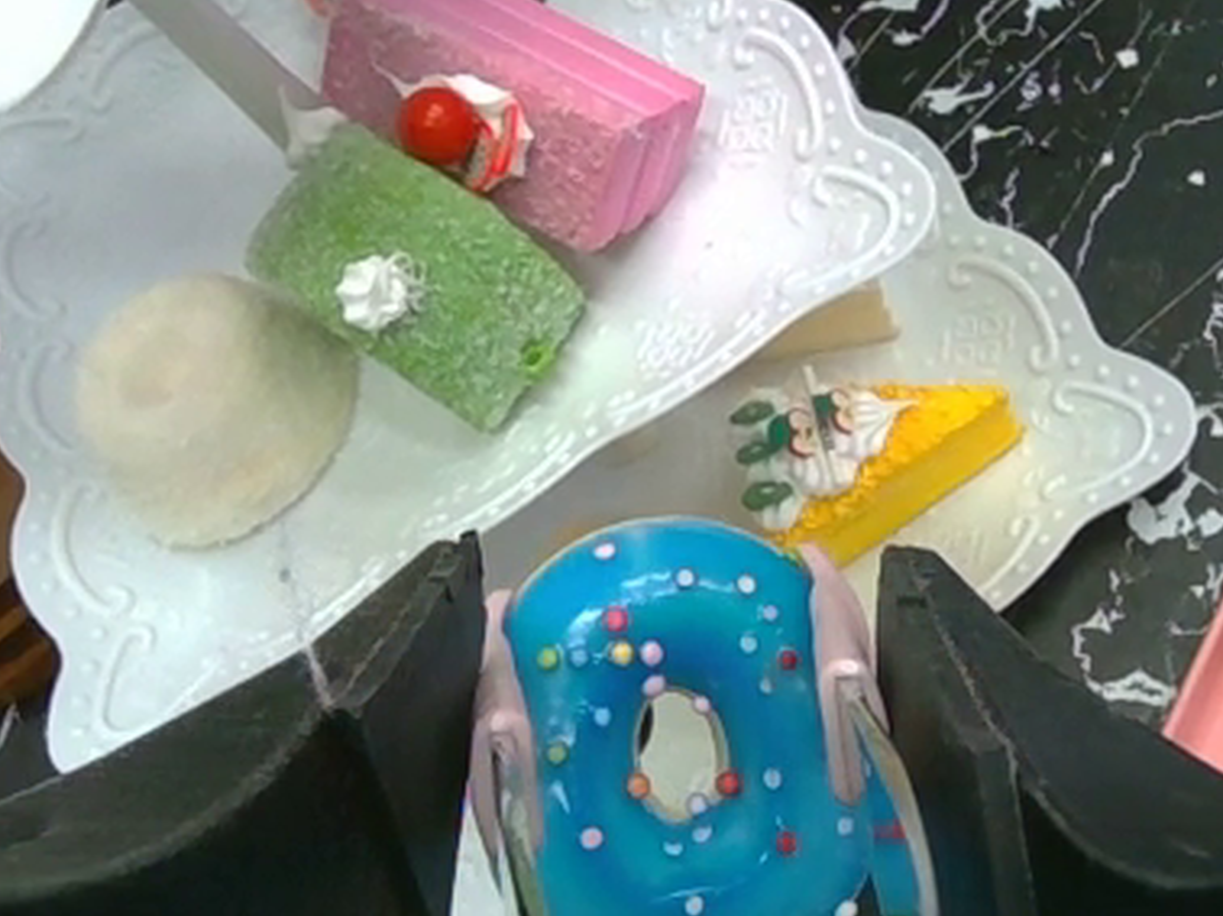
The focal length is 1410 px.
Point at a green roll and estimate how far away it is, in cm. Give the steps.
Position in the image: (418, 273)
Endpoints: (288, 179), (554, 368)
Size in pixels = sqrt((554 - 288)^2 + (368 - 179)^2) = 326 px
Physical size ≈ 5.9 cm
Depth = focal length * physical size / size in pixels = 1410 * 5.9 / 326 = 25.5 cm
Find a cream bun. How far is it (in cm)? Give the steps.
Position in the image: (215, 406)
Endpoints: (119, 307), (307, 495)
Size in pixels = sqrt((307 - 119)^2 + (495 - 307)^2) = 266 px
Physical size ≈ 5.3 cm
Depth = focal length * physical size / size in pixels = 1410 * 5.3 / 266 = 28.1 cm
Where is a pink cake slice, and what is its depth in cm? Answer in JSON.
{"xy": [509, 101], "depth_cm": 25.3}
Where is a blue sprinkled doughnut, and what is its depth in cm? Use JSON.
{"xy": [713, 755], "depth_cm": 20.1}
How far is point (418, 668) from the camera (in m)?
0.115
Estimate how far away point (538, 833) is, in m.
0.193
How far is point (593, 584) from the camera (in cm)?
20.0
